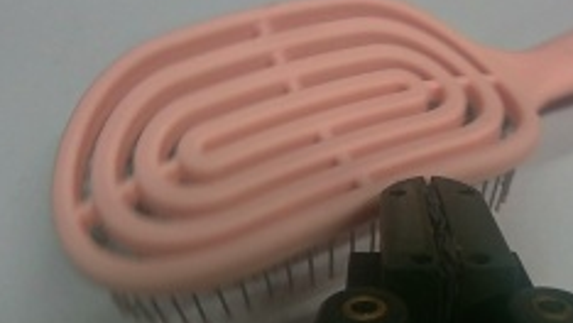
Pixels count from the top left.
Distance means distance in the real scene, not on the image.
Kindly provide the distance between point (539, 219) and point (77, 192).
Answer:
approximately 120 mm
From the camera's point of view, is point (459, 297) or the hairbrush seen at (287, 138) farther away?
Answer:
the hairbrush seen at (287, 138)
Between point (79, 221) and point (390, 245), which is nearer the lens?
Answer:
point (390, 245)
Report the point-to-point distance between the hairbrush seen at (287, 138) and point (79, 221).
Answer:
approximately 47 mm
